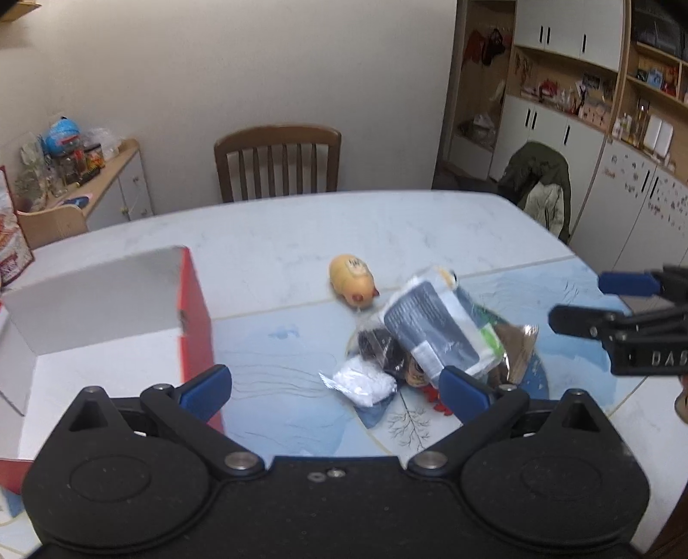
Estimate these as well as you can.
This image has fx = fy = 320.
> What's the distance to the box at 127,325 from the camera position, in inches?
12.6
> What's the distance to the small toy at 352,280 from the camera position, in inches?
14.6
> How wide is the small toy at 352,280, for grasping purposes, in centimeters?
4.8
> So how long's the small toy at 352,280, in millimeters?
72
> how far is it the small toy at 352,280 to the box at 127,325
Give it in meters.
0.274
